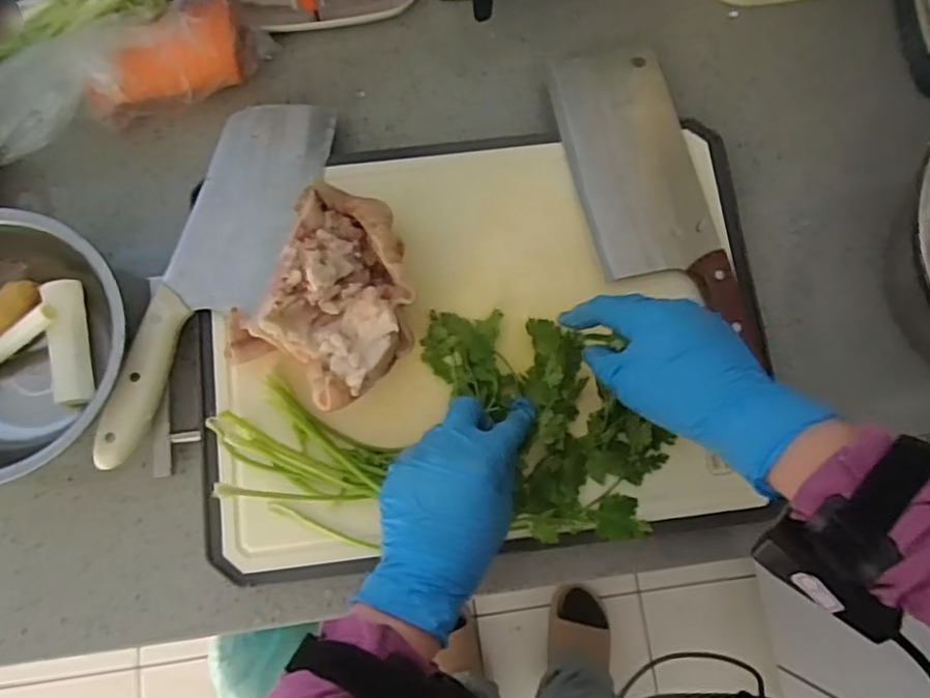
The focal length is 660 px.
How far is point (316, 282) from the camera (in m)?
0.412
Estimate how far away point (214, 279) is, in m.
0.464
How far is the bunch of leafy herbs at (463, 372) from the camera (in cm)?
45.9
